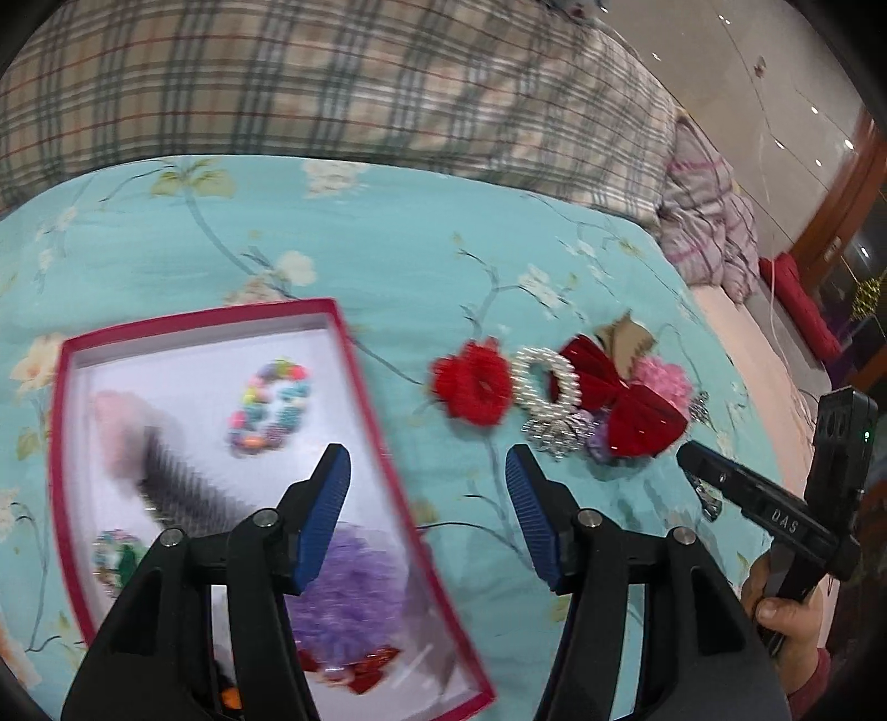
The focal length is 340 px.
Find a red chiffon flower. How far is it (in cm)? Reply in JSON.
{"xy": [472, 381], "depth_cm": 23.1}
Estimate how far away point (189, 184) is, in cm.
20.9
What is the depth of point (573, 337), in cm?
29.2
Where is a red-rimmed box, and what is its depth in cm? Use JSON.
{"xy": [189, 364], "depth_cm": 18.7}
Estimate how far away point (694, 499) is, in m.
0.247
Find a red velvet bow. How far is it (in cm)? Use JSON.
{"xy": [645, 424], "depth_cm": 22.3}
